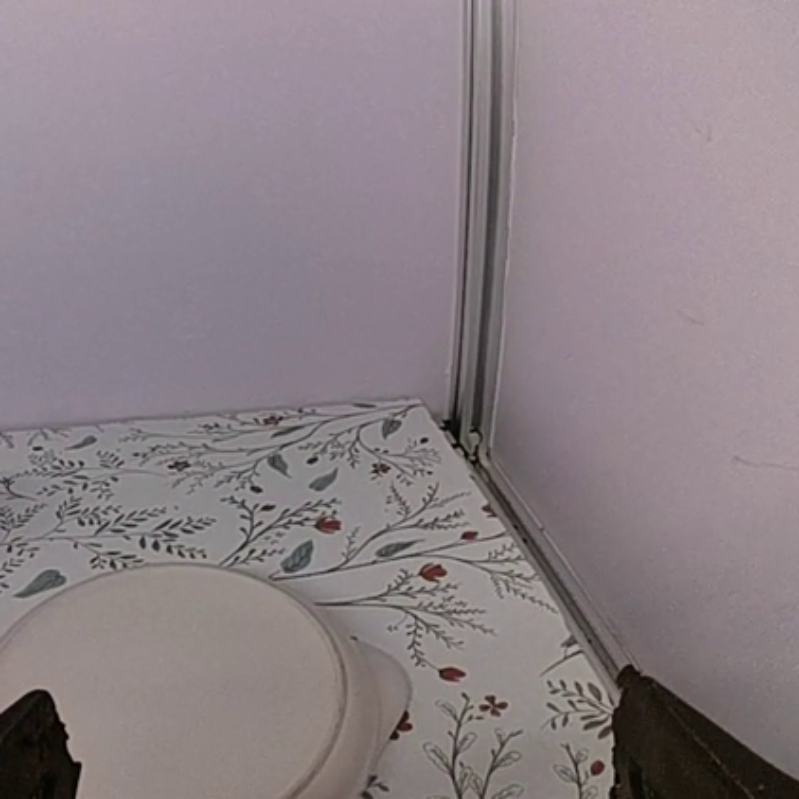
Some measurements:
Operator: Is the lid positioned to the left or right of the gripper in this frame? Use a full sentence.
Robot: Horizontally, the lid is offset from the gripper to the left.
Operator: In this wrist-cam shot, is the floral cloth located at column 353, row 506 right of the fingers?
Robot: Yes.
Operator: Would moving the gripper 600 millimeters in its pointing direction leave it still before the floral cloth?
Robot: No.
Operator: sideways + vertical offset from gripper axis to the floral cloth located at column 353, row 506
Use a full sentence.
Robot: Aligning the claw with the floral cloth located at column 353, row 506 in gripper coordinates takes 14 millimeters to the right and 148 millimeters down.
